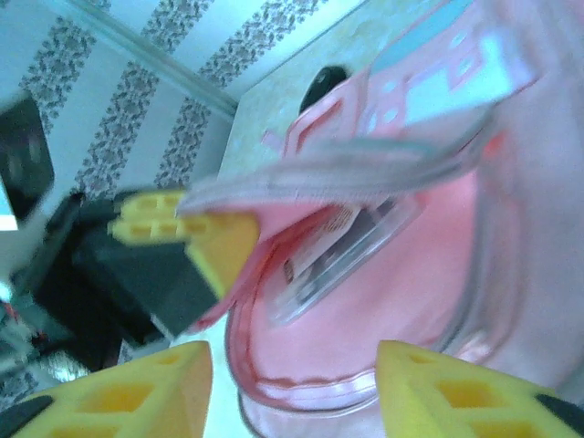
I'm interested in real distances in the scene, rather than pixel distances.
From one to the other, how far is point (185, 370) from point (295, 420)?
15.8 centimetres

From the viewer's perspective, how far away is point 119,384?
0.229 feet

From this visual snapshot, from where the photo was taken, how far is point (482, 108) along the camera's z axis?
0.703 feet

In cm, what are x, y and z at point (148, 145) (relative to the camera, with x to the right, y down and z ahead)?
(-30.2, -16.2, 74.9)

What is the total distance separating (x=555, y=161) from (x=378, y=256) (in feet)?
0.342

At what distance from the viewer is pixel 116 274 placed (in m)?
0.149

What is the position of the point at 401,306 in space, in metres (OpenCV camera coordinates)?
(0.061, 0.046, 0.199)

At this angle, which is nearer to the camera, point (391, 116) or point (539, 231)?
point (539, 231)

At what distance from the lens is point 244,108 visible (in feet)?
2.622

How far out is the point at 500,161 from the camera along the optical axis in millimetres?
193

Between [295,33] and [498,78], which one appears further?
[295,33]

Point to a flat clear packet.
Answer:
[351,246]

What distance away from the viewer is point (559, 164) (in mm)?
174

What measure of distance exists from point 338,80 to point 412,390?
509 millimetres

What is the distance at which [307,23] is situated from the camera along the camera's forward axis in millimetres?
639

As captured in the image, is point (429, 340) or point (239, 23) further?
point (239, 23)

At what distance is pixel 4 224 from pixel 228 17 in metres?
0.651

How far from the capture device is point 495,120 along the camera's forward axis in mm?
204
